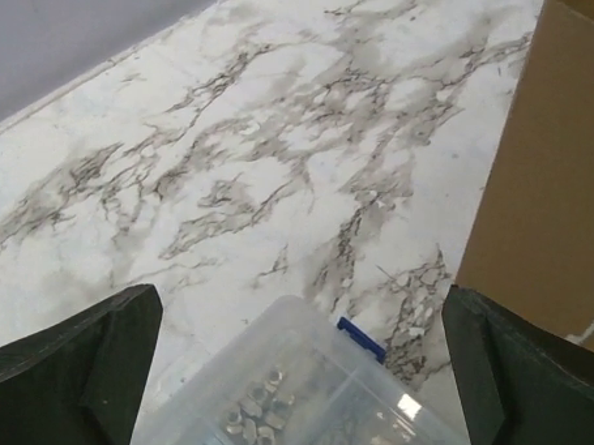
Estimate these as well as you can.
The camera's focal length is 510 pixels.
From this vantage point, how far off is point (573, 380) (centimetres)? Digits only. 7.7
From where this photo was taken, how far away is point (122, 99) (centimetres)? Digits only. 38.4
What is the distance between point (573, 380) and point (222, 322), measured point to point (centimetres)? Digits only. 22.3
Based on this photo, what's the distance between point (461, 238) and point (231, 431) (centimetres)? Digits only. 17.1
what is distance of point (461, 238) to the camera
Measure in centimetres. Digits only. 30.5
